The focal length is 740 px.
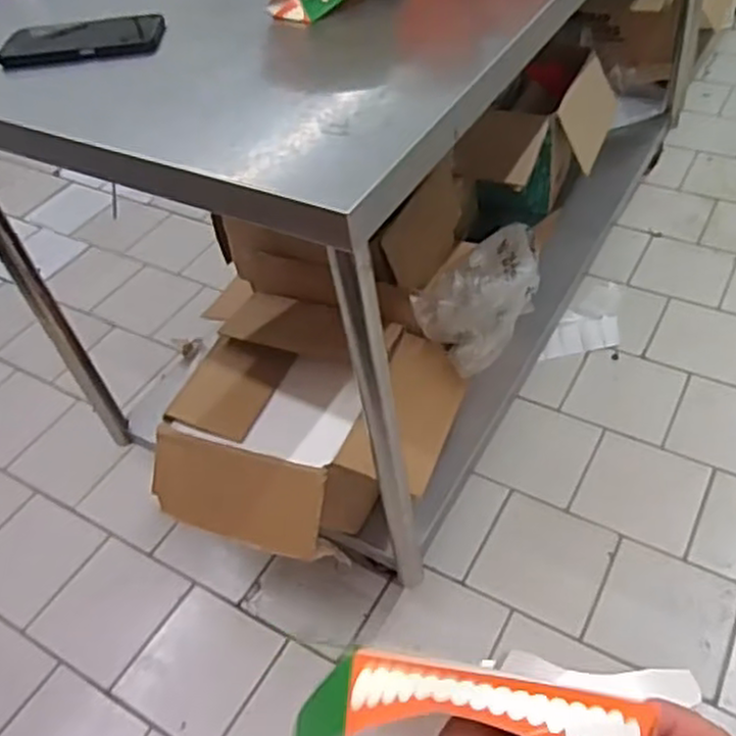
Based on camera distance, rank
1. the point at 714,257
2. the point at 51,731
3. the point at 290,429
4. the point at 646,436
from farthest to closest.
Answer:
the point at 714,257
the point at 646,436
the point at 51,731
the point at 290,429

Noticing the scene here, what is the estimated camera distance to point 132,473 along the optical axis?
150.8cm

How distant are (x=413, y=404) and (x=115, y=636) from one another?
68.1 cm

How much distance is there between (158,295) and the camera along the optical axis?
1960 millimetres

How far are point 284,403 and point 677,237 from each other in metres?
1.168

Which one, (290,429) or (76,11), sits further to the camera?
(290,429)

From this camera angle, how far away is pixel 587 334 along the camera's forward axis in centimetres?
157.9

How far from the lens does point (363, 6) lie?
34.38 inches

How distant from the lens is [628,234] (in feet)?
5.927

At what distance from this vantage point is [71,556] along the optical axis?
4.682ft

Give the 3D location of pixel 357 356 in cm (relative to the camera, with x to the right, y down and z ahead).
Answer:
(-0.9, -1.3, 76.0)

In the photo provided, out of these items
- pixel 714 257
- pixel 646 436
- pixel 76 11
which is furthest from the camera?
pixel 714 257

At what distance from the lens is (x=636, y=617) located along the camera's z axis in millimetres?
1165

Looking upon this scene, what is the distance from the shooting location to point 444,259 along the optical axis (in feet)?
4.442

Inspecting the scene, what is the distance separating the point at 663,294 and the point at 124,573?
49.70 inches

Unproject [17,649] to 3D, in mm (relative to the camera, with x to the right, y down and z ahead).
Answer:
(-589, 475, 1322)

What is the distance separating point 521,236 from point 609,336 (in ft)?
1.701

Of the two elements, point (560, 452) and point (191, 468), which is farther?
point (560, 452)

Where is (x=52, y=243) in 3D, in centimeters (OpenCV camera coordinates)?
(-92.8, -37.3, 223.8)

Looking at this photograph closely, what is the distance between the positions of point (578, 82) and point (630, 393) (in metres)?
0.673

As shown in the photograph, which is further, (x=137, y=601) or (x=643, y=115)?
(x=643, y=115)

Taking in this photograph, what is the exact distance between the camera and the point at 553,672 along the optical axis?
56.1 cm

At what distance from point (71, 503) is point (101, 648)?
31.6cm
